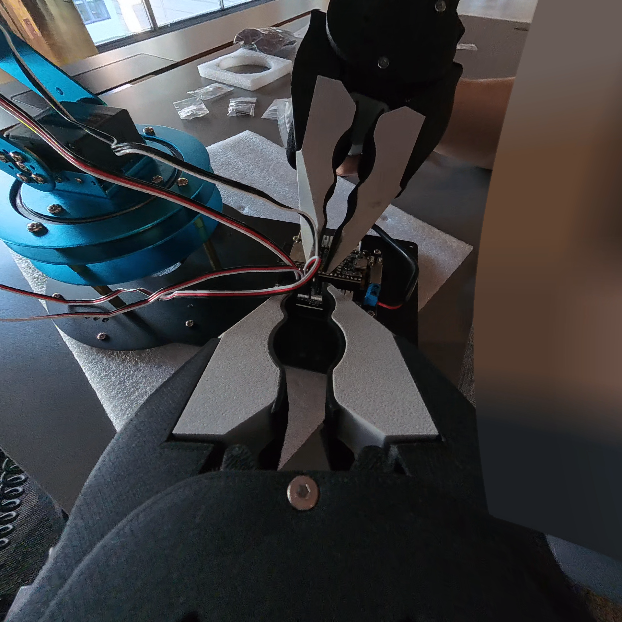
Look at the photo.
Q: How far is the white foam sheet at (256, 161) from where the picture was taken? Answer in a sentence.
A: The range from the camera to the white foam sheet at (256, 161) is 30.2 cm.
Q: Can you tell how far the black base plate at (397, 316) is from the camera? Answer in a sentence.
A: Along the camera's viewing axis, the black base plate at (397, 316) is 18.2 cm out.
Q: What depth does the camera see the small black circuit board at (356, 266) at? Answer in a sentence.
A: In camera coordinates, the small black circuit board at (356, 266) has a depth of 16.6 cm.
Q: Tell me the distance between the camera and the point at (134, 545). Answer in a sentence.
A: The point at (134, 545) lies at roughly 4.4 cm from the camera.
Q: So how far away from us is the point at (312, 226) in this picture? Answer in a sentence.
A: The estimated depth of the point at (312, 226) from the camera is 14.9 cm.
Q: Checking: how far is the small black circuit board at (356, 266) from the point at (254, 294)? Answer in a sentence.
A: Taking depth into account, the small black circuit board at (356, 266) and the point at (254, 294) are 6.7 cm apart.
